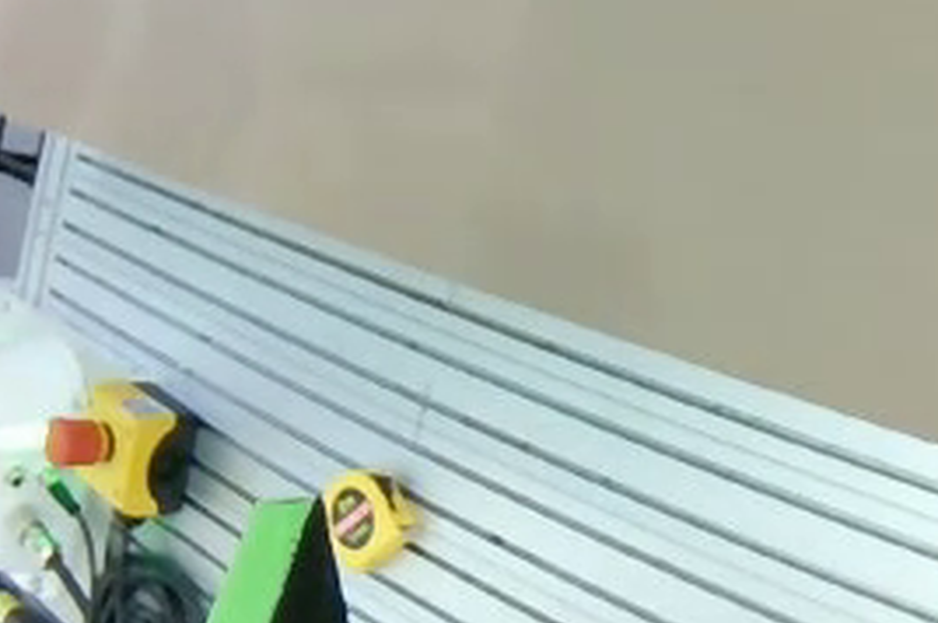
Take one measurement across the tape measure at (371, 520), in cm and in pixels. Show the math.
Actual size ~ 6.0 cm
Edges: (357, 469), (383, 563)
Size in the image = sqrt((383 - 357)**2 + (563 - 469)**2) = 98 px
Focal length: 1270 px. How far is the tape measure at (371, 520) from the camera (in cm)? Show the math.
Depth = focal length * actual size / size in the image = 1270 * 6.0 / 98 = 77.8 cm
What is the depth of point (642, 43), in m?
0.53
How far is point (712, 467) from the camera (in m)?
0.64
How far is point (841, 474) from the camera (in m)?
0.60
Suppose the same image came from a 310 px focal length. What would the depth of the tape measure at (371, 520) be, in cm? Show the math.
Depth = focal length * actual size / size in the image = 310 * 6.0 / 98 = 19.0 cm
